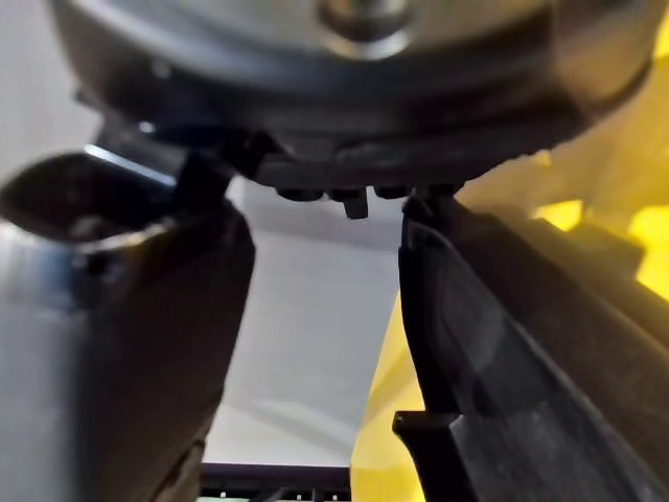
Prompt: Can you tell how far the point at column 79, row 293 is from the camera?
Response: 4.9 cm.

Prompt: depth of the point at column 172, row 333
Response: 6.7 cm.

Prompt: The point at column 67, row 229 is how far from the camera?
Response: 5.0 cm.

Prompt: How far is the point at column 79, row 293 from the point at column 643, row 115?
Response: 14.9 cm.

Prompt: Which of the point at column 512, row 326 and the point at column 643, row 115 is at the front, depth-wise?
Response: The point at column 512, row 326.

